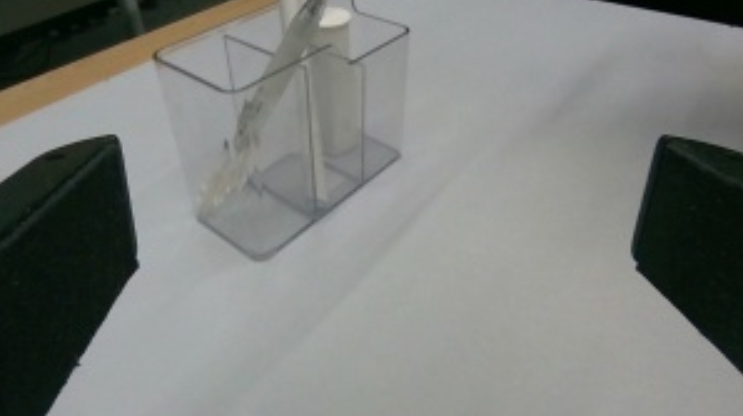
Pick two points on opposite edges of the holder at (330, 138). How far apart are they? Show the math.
Physical size ≈ 13.3 cm
Edge pixels: (182, 164), (405, 83)
Apparent size = √((405 - 182)² + (164 - 83)²) = 237 px
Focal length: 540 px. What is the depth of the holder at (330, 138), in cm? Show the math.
Distance = focal length · physical size / apparent size = 540 · 13.3 / 237 = 30.3 cm
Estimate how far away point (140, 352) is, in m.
0.245
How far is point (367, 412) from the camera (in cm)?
21.9
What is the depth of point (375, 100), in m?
0.303
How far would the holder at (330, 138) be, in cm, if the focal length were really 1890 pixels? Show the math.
Distance = focal length · physical size / apparent size = 1890 · 13.3 / 237 = 106.1 cm
